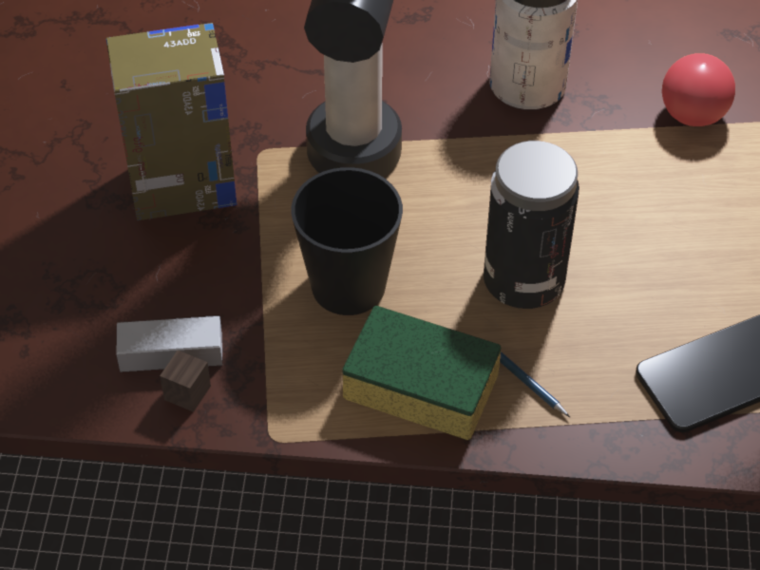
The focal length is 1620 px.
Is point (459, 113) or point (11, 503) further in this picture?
point (11, 503)

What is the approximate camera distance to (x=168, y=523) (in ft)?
6.69

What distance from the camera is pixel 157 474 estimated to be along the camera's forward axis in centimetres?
208.3

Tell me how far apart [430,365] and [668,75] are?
1.281ft

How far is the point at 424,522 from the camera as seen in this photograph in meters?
2.04

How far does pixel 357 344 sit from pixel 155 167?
0.802 feet

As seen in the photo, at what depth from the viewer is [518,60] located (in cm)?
146.9

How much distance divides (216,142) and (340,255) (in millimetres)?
172

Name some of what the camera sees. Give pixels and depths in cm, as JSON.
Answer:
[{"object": "ball", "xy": [698, 89], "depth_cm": 145.8}, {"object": "pen", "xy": [531, 384], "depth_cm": 131.9}]

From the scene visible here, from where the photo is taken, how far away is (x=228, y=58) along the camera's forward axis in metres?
1.56

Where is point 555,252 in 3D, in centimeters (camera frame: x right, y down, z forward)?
(14.3, -2.7, 131.7)

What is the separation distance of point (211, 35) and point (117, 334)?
10.26 inches

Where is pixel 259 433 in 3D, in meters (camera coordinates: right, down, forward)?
(-0.096, 0.119, 1.298)

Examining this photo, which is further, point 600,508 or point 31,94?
point 600,508

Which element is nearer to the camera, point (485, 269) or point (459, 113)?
point (485, 269)

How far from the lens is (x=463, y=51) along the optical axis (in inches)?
61.81

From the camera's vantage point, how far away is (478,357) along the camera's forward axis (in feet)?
4.25

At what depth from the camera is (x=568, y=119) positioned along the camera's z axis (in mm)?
1514
